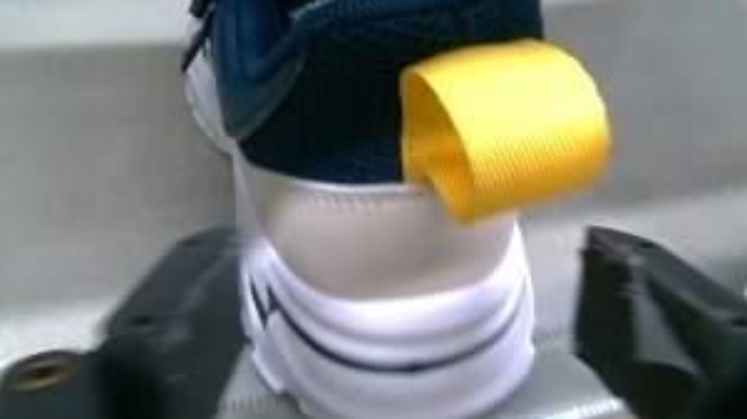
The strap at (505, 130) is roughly 0.032 metres across.
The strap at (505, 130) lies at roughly 0.080 metres from the camera.
